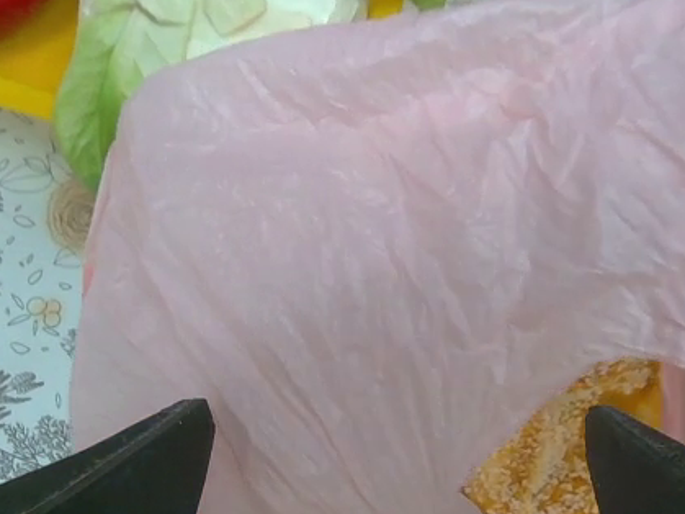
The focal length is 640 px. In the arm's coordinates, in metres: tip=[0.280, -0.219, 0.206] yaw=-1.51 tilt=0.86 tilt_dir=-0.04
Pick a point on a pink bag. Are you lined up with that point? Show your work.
Pink bag: at (373, 233)
Where the gripper would land if it went straight down: (394, 416)
Gap right in the image ≈ -0.005 m
Gap up in the image ≈ 0.042 m
Image right, in the arm's axes = (cos(yaw), sin(yaw)) = (cos(-1.51), sin(-1.51)) = (0.061, -0.998)
Image up, in the arm's axes = (-sin(yaw), cos(yaw)) = (0.998, 0.061)
Move = gap right × image right + gap up × image up = -0.005 × (0.061, -0.998) + 0.042 × (0.998, 0.061) = (0.042, 0.008) m
Target = tip + move = (0.280, -0.219) + (0.042, 0.008) = (0.322, -0.211) m
Length of the move = √(0.042² + 0.008²) = 0.043 m
Lined up (within 0.02 m)? 0.043 ≥ 0.02, so no
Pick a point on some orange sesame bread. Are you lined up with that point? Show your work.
Orange sesame bread: at (533, 490)
Where the gripper would land if it went straight down: (394, 416)
Gap right in the image ≈ 0.065 m
Gap up in the image ≈ -0.044 m
Image right, in the arm's axes = (cos(yaw), sin(yaw)) = (cos(-1.51), sin(-1.51)) = (0.061, -0.998)
Image up, in the arm's axes = (-sin(yaw), cos(yaw)) = (0.998, 0.061)
Move = gap right × image right + gap up × image up = 0.065 × (0.061, -0.998) + (-0.044) × (0.998, 0.061) = (-0.040, -0.068) m
Target = tip + move = (0.280, -0.219) + (-0.040, -0.068) = (0.240, -0.287) m
Length of the move = √((-0.040)² + (-0.068)²) = 0.079 m
Lined up (within 0.02 m)? 0.079 ≥ 0.02, so no
